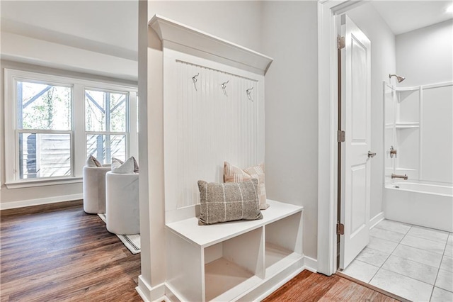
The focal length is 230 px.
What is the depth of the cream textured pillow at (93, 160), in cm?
364.3
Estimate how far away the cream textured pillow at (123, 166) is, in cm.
281.1
